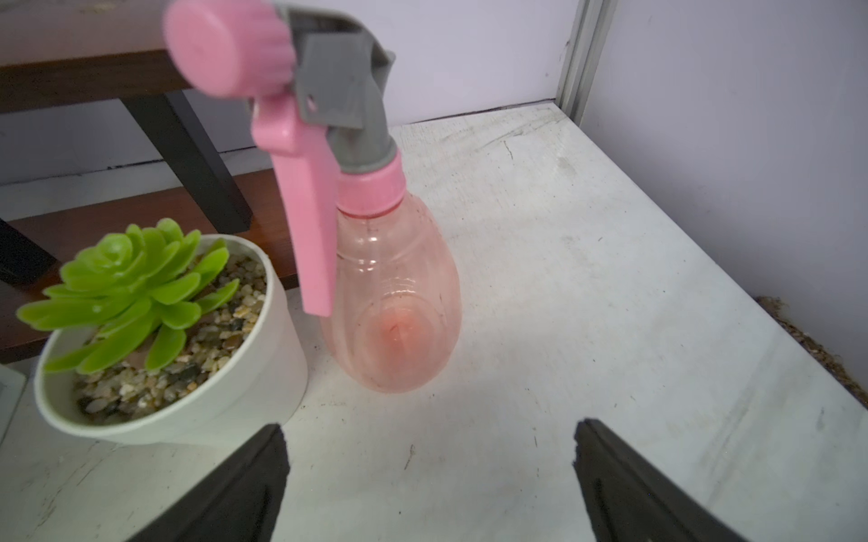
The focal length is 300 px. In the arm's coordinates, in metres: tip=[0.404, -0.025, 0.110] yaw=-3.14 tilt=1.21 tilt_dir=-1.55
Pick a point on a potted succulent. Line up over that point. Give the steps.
Potted succulent: at (158, 315)
Going straight down, the gripper lands at: (436, 493)
Error right in the picture ≈ -0.108 m
Error up in the picture ≈ 0.038 m
Picture right, in the arm's axes = (cos(yaw), sin(yaw)) = (cos(-3.14), sin(-3.14)) = (-1.000, -0.002)
Picture up, in the arm's axes = (-sin(yaw), cos(yaw)) = (0.002, -1.000)
Move = error right × picture right + error up × picture up = -0.108 × (-1.000, -0.002) + 0.038 × (0.002, -1.000) = (0.108, -0.038) m
Goal = tip + move = (0.404, -0.025) + (0.108, -0.038) = (0.512, -0.063) m
Distance to move = √(0.108² + (-0.038)²) = 0.114 m
Already lined up (within 0.02 m)? 0.114 ≥ 0.02, so no
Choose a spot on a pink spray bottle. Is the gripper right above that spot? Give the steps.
Pink spray bottle: at (323, 95)
Going straight down, the gripper lands at: (436, 493)
Error right in the picture ≈ -0.023 m
Error up in the picture ≈ 0.048 m
Picture right, in the arm's axes = (cos(yaw), sin(yaw)) = (cos(-3.14), sin(-3.14)) = (-1.000, -0.002)
Picture up, in the arm's axes = (-sin(yaw), cos(yaw)) = (0.002, -1.000)
Move = error right × picture right + error up × picture up = -0.023 × (-1.000, -0.002) + 0.048 × (0.002, -1.000) = (0.023, -0.048) m
Goal = tip + move = (0.404, -0.025) + (0.023, -0.048) = (0.427, -0.073) m
Distance to move = √(0.023² + (-0.048)²) = 0.053 m
Lined up (within 0.02 m)? 0.053 ≥ 0.02, so no
